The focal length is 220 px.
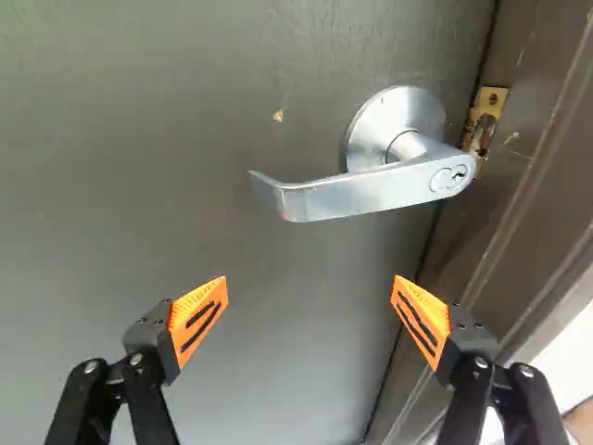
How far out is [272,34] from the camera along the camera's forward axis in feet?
0.409

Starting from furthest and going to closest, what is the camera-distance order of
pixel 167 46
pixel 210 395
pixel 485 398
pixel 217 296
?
pixel 210 395 → pixel 217 296 → pixel 167 46 → pixel 485 398

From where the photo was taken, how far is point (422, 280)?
0.270 meters

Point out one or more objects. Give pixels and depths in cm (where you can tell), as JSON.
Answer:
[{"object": "brass latch plate", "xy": [485, 120], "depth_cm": 16.6}, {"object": "silver lever handle", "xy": [371, 191]}]

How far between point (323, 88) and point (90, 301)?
0.252m

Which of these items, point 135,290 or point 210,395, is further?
point 210,395

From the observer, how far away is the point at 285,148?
0.159 metres

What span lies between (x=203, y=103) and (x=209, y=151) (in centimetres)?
2.9

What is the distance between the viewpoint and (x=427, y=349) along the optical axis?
5.19 inches

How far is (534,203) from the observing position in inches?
5.95

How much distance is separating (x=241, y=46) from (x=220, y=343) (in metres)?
0.259

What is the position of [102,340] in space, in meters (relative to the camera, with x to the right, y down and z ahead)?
(-0.192, 0.103, 0.206)

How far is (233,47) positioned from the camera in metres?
0.125

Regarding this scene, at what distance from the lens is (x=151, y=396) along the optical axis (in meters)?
0.089

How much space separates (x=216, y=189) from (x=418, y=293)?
162 mm

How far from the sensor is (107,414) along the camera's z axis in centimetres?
9.8

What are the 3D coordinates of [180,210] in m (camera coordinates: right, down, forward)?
(-0.093, -0.016, 0.166)

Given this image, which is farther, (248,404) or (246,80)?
(248,404)
